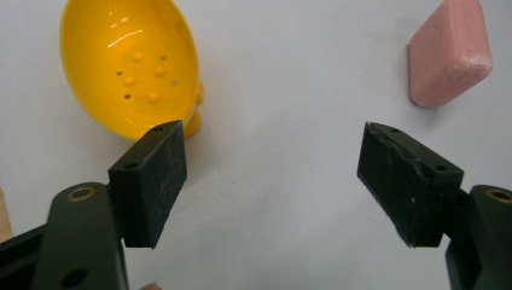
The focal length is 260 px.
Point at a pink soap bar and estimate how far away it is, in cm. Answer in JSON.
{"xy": [451, 54], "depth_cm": 18.7}
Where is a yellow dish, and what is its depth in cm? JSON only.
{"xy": [129, 67], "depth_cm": 18.1}
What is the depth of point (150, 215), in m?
0.077
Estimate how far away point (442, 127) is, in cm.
22.0
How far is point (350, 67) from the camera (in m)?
0.235
